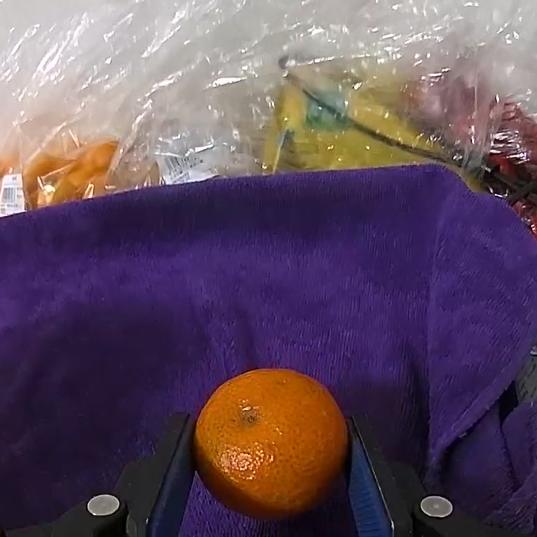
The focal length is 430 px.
The answer for where the orange seen at [270, 444] is vertically in the image relative to the purple cloth seen at [83, 322] is down.
Which way the orange seen at [270, 444] moves to reach the purple cloth seen at [83, 322], left or right in the image: left.
the purple cloth seen at [83, 322] is the destination; in depth from the camera, the orange seen at [270, 444] goes farther
